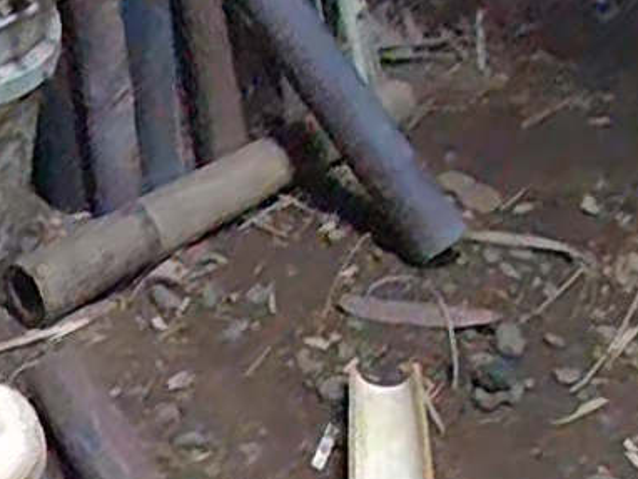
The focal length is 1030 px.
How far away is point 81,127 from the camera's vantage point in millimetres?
1238

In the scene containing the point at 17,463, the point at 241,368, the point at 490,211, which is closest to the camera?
the point at 17,463

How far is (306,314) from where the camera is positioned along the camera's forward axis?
1.164 meters

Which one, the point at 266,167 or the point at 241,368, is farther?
the point at 266,167

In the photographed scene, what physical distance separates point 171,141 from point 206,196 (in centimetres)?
8.4

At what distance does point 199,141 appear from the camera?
1351 mm

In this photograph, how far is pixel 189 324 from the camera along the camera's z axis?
3.757 feet

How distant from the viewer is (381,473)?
894 mm

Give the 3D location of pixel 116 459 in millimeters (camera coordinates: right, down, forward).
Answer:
(-176, 191, 889)

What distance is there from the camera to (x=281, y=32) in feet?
4.210

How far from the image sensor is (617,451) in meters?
1.033

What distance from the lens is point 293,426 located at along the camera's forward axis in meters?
1.031

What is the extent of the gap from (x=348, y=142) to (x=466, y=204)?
218 mm

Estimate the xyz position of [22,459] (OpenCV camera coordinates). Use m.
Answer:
(-0.092, 0.068, 0.317)

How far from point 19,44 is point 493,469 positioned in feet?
1.972

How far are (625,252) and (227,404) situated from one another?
545 millimetres

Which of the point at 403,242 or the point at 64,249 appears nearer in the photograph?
the point at 64,249

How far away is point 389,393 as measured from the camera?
1.023 meters

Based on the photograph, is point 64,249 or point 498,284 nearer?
point 64,249

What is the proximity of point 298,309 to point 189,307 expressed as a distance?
0.124 meters

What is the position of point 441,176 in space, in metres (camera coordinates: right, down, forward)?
(0.174, -0.090, 1.476)

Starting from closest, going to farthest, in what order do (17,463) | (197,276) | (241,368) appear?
1. (17,463)
2. (241,368)
3. (197,276)

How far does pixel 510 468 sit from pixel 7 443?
74.9 centimetres
